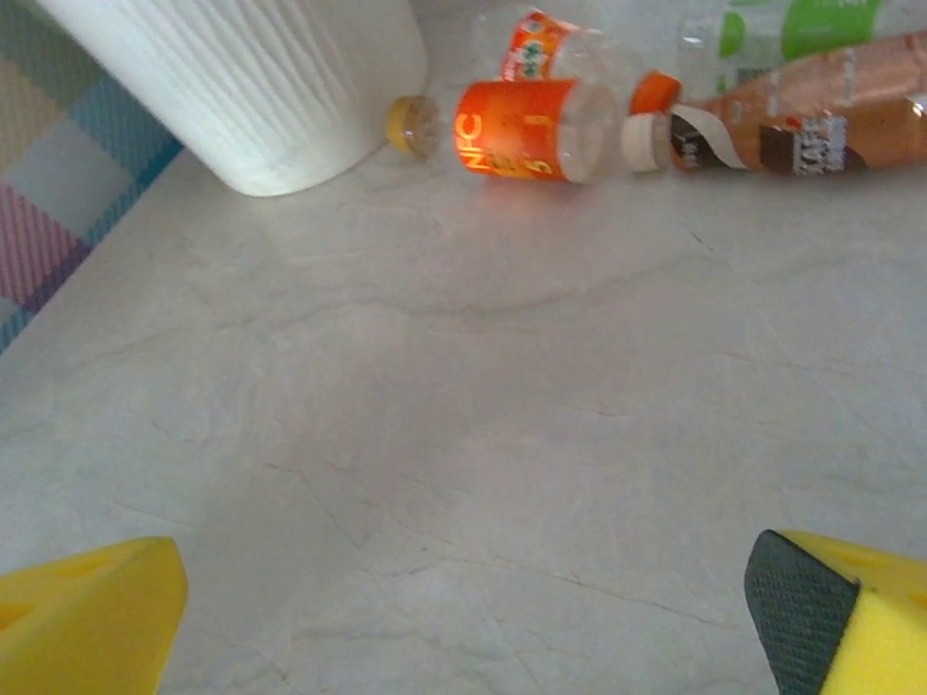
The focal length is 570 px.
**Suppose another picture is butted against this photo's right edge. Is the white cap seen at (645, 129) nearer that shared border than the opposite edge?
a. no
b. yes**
b

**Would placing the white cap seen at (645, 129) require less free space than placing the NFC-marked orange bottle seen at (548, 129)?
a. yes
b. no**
a

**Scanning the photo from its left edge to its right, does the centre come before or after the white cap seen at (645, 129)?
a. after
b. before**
b

